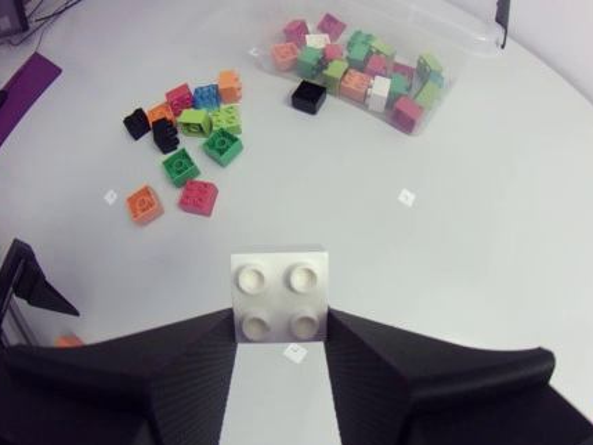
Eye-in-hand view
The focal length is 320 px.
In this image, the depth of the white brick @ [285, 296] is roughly four inches.
